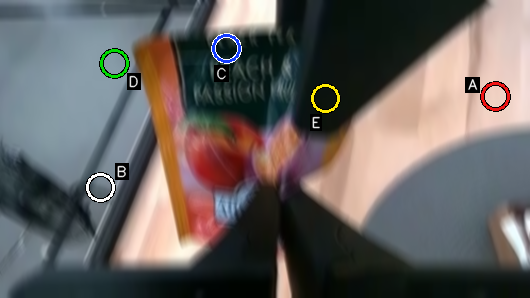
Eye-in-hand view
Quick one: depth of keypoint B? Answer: Around 158.9 cm.
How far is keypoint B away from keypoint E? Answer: Around 171.5 cm.
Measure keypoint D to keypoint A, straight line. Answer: Around 196.7 cm.
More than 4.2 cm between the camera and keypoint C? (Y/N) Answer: Y.
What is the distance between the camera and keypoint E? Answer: Around 7.9 cm.
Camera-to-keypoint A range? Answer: Around 38.4 cm.
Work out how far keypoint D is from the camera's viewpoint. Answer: Around 193.7 cm.
